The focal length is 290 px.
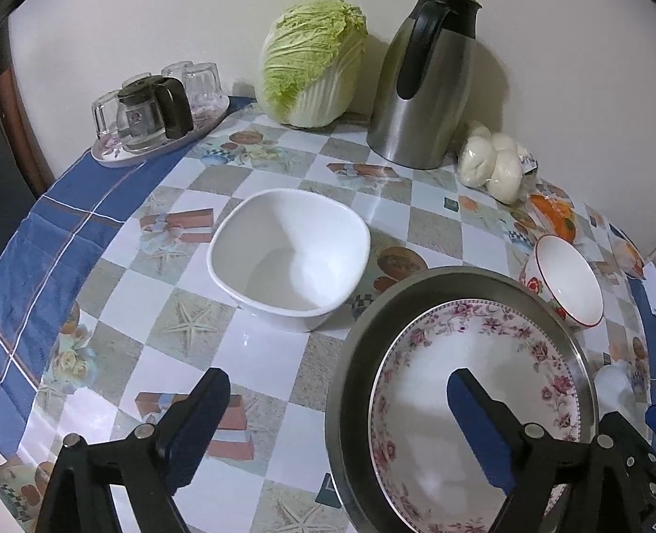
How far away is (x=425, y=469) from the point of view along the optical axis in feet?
0.48

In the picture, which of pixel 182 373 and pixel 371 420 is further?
pixel 182 373

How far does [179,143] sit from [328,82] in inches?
9.30

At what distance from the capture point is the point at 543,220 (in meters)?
0.36

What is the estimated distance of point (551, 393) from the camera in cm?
16.7

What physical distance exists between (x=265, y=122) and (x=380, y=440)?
1.529ft

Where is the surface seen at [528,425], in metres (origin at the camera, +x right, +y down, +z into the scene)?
(0.062, 0.048, 0.062)

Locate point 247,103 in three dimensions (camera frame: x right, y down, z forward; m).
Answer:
(-0.156, -0.319, 0.479)

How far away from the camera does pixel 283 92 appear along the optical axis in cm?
34.7

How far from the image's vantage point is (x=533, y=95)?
0.34 m

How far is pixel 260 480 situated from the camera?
15.7 centimetres

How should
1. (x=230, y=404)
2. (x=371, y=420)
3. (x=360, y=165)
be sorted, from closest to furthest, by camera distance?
(x=371, y=420)
(x=230, y=404)
(x=360, y=165)

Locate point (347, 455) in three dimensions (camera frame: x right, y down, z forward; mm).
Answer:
(10, 98, 126)

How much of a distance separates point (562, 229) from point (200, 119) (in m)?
0.60

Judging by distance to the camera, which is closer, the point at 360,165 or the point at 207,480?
the point at 207,480

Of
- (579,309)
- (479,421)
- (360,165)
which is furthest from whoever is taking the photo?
(360,165)

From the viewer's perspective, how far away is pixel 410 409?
16.9 cm

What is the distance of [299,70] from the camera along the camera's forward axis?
317mm

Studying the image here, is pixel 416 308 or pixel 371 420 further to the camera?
pixel 416 308

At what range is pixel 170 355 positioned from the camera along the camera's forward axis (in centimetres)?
20.4

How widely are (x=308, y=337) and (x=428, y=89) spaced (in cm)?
33.2

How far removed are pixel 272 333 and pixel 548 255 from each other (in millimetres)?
311

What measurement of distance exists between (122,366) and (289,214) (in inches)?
7.93
